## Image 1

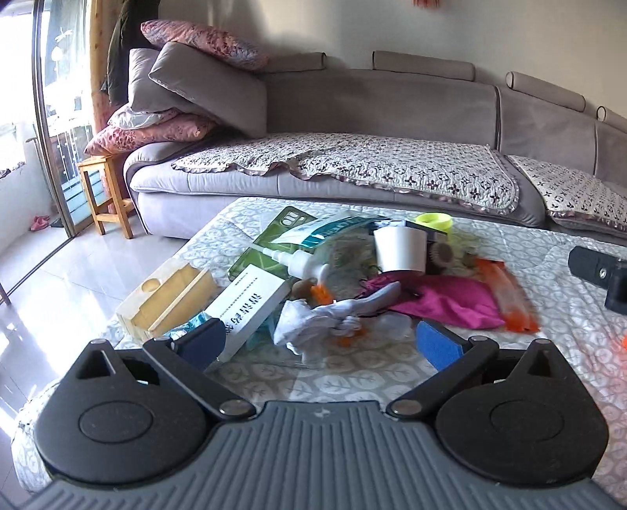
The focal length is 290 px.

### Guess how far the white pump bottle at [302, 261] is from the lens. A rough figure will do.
0.23 m.

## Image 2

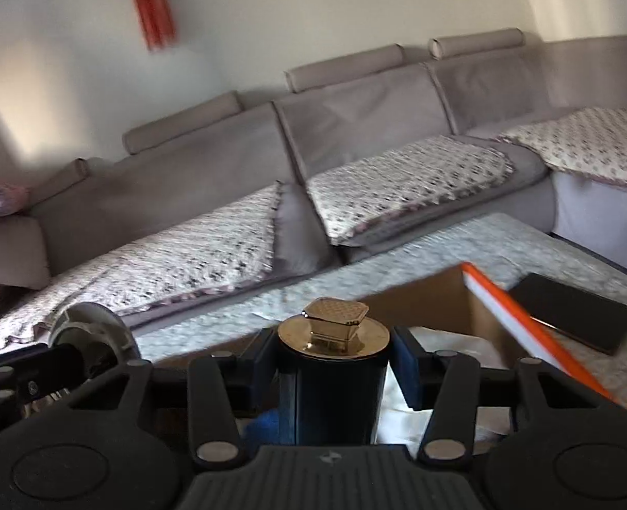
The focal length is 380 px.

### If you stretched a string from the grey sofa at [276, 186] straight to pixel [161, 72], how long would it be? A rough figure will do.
0.58 m.

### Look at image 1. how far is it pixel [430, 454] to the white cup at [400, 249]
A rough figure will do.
0.19 m.

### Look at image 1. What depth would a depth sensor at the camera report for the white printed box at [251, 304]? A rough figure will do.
0.20 m.

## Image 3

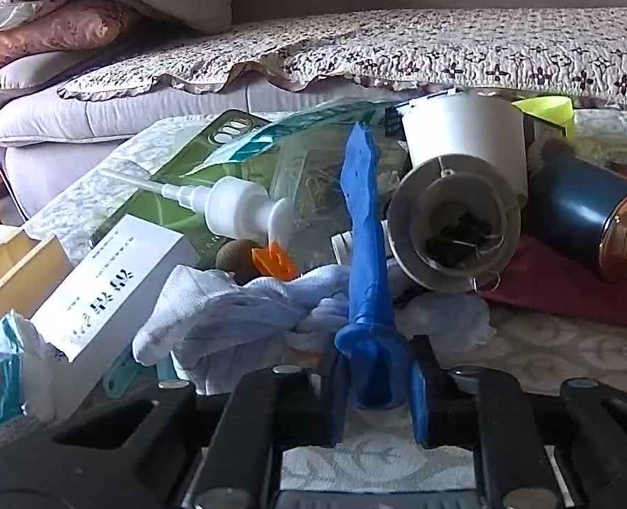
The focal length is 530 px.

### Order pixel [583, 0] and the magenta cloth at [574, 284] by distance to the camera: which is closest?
The magenta cloth at [574, 284].

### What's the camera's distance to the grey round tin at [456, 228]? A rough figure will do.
0.15 m.

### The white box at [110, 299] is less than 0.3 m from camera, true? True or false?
True.

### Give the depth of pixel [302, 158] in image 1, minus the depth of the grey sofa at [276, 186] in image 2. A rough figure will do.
-0.39 m.

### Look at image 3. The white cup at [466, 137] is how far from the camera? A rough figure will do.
0.17 m.

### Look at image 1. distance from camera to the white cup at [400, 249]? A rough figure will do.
0.22 m.

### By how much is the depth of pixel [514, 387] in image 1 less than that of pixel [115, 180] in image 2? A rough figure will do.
1.10 m.

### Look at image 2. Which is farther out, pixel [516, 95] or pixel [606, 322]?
Pixel [516, 95].

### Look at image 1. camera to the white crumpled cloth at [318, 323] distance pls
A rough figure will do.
0.17 m.

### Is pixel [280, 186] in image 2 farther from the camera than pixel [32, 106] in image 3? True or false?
True.

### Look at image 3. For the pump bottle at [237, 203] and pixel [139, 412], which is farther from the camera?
The pump bottle at [237, 203].

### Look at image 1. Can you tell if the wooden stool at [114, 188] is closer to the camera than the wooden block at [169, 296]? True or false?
False.

